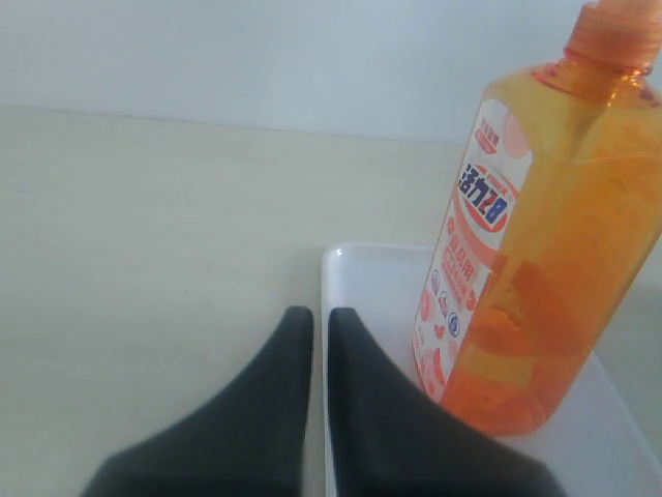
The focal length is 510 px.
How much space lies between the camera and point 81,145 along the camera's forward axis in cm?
59.6

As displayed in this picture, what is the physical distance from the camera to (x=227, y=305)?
1.282ft

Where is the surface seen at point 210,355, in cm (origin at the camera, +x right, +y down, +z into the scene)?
(-8.1, 8.8, 34.8)

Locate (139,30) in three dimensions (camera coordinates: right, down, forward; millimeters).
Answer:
(-225, -231, 609)

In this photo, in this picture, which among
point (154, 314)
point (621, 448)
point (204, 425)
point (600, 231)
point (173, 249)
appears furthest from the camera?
point (173, 249)

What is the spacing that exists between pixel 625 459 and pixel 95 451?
0.31 metres

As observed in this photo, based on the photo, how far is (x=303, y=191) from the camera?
557 mm

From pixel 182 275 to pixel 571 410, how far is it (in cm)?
30.0

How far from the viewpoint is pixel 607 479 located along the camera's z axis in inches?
11.62

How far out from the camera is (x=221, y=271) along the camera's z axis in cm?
42.5

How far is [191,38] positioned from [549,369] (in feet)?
1.76

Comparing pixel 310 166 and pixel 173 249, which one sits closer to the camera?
pixel 173 249

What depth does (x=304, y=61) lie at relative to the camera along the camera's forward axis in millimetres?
634

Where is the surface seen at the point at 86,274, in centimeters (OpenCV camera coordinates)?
(-19.2, 3.9, 40.7)

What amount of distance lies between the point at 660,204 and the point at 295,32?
49.7cm

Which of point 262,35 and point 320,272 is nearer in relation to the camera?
point 320,272

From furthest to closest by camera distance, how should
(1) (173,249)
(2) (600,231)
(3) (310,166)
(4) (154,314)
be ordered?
(3) (310,166)
(1) (173,249)
(4) (154,314)
(2) (600,231)

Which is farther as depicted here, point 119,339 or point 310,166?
point 310,166

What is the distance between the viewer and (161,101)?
66.1cm

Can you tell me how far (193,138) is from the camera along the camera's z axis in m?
0.65

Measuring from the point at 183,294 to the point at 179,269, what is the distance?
3.2 cm

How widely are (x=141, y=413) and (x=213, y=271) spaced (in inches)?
5.51

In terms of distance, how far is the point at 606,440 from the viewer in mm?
318
